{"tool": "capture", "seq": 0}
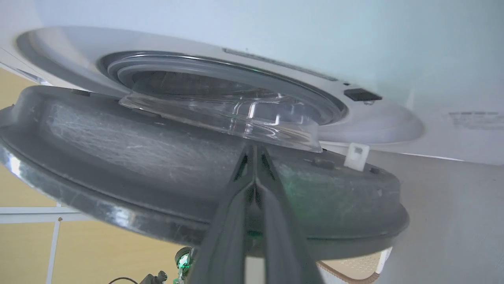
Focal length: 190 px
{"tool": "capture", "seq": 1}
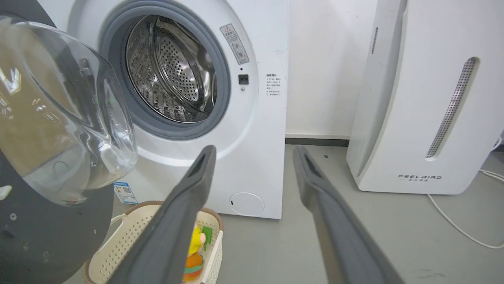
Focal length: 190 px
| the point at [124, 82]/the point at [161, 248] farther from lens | the point at [124, 82] |
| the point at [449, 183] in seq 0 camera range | 432 millimetres |
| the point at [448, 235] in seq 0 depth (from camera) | 419 millimetres |
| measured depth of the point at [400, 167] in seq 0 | 511 millimetres |
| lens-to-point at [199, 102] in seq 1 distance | 899 millimetres |
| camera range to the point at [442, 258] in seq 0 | 419 millimetres |
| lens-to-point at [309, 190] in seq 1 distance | 87 millimetres |
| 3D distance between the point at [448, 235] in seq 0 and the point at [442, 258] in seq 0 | 55 millimetres |
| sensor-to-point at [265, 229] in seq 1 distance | 645 millimetres |
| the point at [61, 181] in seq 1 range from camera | 249 millimetres |
